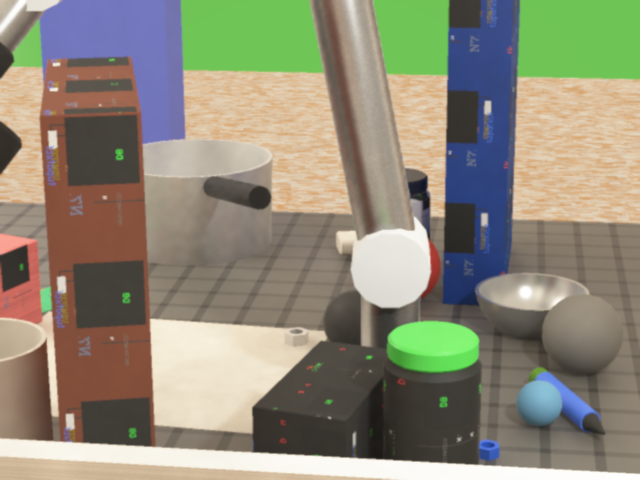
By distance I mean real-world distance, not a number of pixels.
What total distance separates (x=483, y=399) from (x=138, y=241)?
0.415 metres

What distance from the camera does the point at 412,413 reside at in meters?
0.962

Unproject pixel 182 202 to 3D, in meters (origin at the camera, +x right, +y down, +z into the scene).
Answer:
(-0.140, -0.038, 1.480)

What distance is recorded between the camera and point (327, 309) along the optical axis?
4.098 ft

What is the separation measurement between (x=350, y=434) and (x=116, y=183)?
24.5 cm

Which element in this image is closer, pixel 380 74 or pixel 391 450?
pixel 391 450

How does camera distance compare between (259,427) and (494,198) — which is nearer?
(259,427)

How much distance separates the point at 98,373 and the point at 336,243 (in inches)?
27.85

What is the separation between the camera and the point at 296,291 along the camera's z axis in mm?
1422

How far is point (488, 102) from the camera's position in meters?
1.320

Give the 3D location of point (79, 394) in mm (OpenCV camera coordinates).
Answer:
(-145, 93, 873)

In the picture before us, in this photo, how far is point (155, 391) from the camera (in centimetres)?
118.6

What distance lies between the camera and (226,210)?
4.897 ft

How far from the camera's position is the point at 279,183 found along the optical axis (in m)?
4.156

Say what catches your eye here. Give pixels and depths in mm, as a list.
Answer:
- ball [539, 403]: 1098 mm
- jar [432, 394]: 954 mm

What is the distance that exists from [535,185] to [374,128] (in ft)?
10.190

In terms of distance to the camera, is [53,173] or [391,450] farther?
[391,450]

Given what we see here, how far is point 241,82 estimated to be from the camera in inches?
220.69
